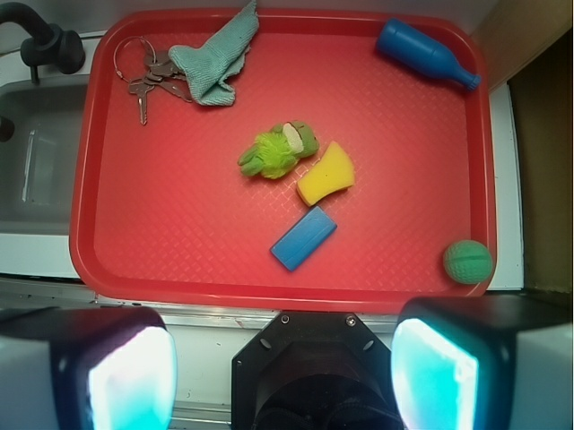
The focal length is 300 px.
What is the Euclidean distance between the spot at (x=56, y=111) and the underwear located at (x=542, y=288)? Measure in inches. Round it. I can't spot any underwear.
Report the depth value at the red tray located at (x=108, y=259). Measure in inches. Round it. I'd say 12 in.
